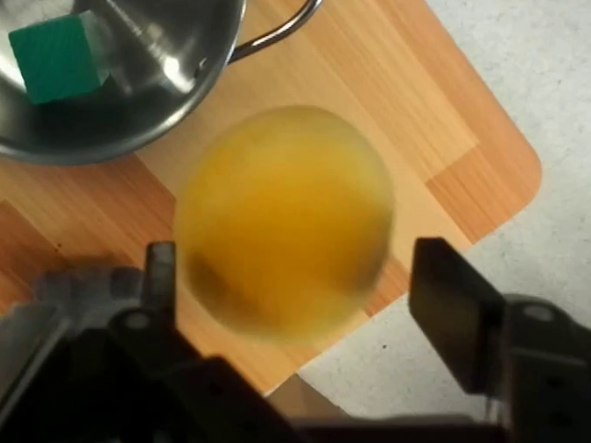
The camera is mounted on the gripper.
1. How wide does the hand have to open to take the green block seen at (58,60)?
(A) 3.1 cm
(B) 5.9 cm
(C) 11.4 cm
(A) 3.1 cm
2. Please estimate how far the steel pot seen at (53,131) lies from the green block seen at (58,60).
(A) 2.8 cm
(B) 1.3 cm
(A) 2.8 cm
